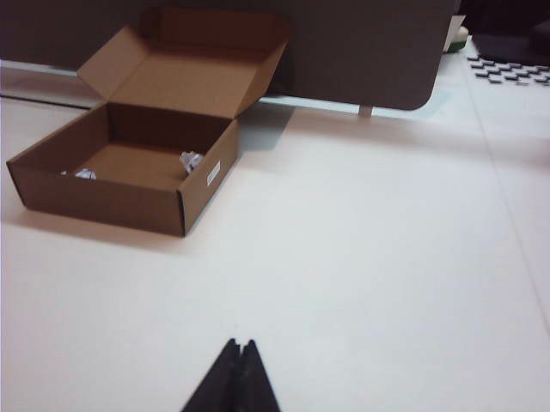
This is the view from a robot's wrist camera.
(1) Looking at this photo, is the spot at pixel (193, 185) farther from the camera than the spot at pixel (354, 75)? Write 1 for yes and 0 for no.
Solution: 0
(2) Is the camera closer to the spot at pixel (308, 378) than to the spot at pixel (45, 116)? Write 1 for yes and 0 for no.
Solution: 1
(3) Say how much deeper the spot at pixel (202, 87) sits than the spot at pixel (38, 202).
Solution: ~0.15 m
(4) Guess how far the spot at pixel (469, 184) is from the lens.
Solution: ~0.54 m
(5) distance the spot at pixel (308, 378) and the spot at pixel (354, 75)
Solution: ~0.52 m
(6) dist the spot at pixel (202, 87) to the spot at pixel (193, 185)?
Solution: ~0.24 m
